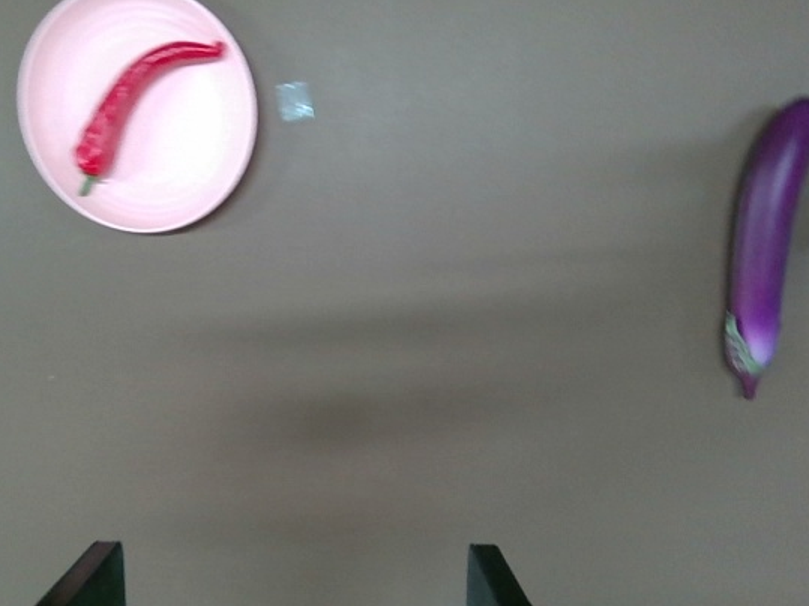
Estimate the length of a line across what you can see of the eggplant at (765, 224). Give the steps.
True span ≈ 22.4 cm
Edges: (738, 380), (786, 105)
Span in pixels = √((786 - 738)² + (380 - 105)²) = 279 px
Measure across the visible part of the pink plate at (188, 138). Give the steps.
True span ≈ 20.1 cm
Edges: (18, 106), (255, 106)
Span in pixels = 255 - 18 = 237 px
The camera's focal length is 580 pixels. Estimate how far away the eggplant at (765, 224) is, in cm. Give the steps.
Depth = focal length × true span / span in pixels = 580 × 22.4 / 279 = 46.6 cm
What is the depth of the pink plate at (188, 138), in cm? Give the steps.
Depth = focal length × true span / span in pixels = 580 × 20.1 / 237 = 49.2 cm
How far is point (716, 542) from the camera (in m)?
0.56
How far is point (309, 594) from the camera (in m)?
0.60
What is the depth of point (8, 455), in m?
0.59
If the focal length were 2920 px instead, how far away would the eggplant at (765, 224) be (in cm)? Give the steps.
Depth = focal length × true span / span in pixels = 2920 × 22.4 / 279 = 234.4 cm
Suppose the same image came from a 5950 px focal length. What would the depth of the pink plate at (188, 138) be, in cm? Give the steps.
Depth = focal length × true span / span in pixels = 5950 × 20.1 / 237 = 504.6 cm
